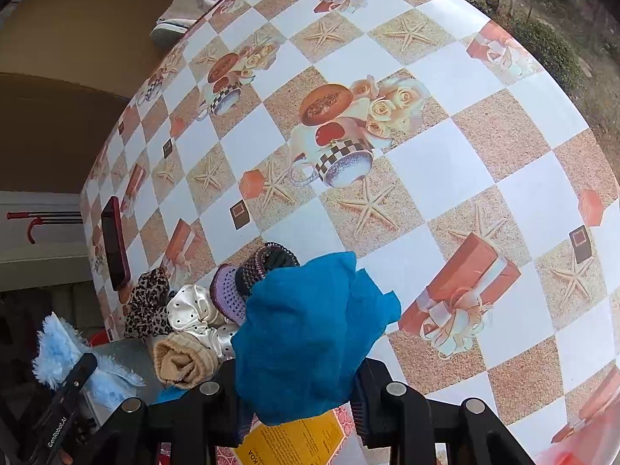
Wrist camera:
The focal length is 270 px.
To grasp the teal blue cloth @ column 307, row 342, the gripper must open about 4 centimeters.
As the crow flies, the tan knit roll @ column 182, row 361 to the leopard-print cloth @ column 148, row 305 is 14 centimeters.
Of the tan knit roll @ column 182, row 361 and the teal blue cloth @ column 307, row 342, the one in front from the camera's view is the teal blue cloth.
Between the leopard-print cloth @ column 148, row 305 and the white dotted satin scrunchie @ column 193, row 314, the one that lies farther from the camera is the leopard-print cloth.
